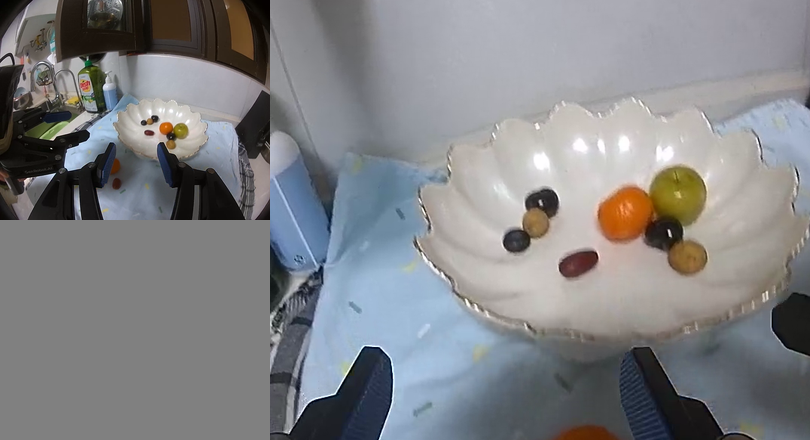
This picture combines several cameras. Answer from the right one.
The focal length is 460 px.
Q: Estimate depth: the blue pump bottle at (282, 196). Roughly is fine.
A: Somewhere near 33 centimetres.
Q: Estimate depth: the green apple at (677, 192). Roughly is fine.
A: Somewhere near 35 centimetres.
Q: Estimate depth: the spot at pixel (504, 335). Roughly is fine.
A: Somewhere near 31 centimetres.
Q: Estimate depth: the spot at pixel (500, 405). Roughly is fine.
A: Somewhere near 26 centimetres.
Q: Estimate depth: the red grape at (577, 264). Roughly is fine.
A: Somewhere near 33 centimetres.
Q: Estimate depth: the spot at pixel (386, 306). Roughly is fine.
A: Somewhere near 34 centimetres.
